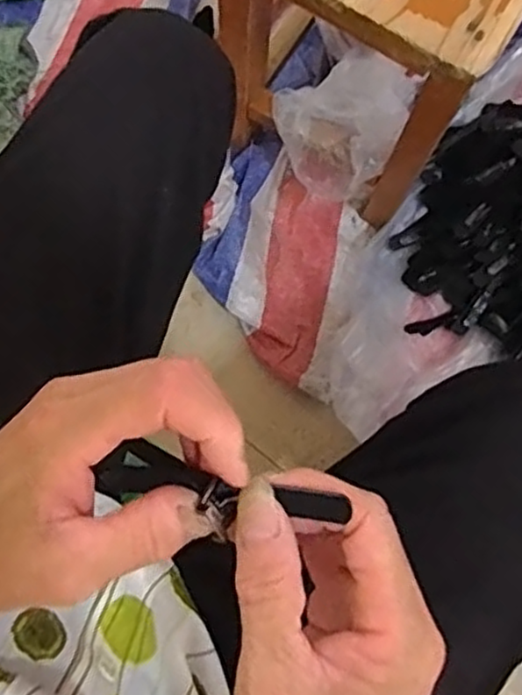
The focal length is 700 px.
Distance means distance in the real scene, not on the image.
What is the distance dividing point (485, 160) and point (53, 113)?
56.1cm

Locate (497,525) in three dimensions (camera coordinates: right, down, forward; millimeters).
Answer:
(114, 83, 363)

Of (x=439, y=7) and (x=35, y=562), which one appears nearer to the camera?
(x=35, y=562)

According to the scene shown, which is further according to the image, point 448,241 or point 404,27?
point 448,241

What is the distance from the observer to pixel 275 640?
235mm

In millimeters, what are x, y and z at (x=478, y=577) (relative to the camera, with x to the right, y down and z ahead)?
(104, 107, 363)

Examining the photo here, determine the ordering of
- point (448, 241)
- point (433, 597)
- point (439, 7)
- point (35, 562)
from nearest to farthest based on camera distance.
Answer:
point (35, 562)
point (433, 597)
point (439, 7)
point (448, 241)

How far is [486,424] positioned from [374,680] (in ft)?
0.572

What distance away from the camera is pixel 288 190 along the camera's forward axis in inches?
32.57

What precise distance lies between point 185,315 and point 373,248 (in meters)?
0.231

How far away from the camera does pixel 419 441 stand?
406 mm

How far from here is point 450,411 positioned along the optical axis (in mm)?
410

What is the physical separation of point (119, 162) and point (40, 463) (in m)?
0.213

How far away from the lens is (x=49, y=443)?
0.760 feet

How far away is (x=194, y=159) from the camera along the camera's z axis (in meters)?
0.404

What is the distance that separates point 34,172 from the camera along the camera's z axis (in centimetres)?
38.9

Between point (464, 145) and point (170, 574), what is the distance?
2.027ft

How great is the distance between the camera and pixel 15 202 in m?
0.391

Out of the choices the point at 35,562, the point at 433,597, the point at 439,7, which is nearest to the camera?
the point at 35,562

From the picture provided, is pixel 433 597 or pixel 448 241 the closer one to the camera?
pixel 433 597

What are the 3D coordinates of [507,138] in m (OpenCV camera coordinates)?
(0.287, -0.246, 0.798)

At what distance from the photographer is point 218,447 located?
0.234 meters

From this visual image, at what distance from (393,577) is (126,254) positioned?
0.816ft
